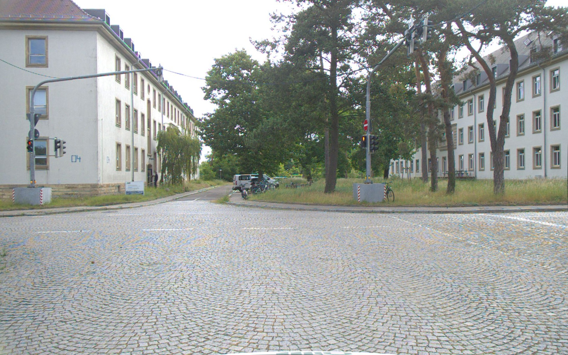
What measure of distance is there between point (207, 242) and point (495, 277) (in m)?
6.35

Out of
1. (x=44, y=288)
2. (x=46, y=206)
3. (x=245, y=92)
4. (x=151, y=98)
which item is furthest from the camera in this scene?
(x=151, y=98)

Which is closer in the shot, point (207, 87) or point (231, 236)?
point (231, 236)

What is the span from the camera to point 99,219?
17808 millimetres

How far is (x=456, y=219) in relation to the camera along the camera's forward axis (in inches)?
645

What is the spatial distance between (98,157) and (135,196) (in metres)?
4.59

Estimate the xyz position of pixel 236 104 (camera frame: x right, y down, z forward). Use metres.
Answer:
(-4.58, -5.86, 41.95)

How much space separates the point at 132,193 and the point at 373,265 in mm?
29347

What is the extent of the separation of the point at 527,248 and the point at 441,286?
16.4 ft

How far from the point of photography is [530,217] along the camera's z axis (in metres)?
17.2

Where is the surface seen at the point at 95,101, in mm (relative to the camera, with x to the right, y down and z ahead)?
(-13971, -5070, 34495)

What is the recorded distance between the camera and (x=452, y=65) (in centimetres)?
2252

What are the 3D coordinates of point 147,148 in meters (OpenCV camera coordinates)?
(-14.92, -2.65, 50.52)

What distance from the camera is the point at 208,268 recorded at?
789 centimetres

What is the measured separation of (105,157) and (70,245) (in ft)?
87.3

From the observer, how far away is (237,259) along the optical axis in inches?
351

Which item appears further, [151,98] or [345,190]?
[151,98]

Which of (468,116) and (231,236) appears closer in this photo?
(231,236)

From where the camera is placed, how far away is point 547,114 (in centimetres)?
4699

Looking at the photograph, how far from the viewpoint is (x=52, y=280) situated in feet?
23.9

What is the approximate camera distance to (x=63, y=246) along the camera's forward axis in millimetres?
10844

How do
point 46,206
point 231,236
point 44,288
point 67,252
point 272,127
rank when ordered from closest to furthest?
point 44,288, point 67,252, point 231,236, point 46,206, point 272,127

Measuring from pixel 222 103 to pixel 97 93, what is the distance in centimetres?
1133
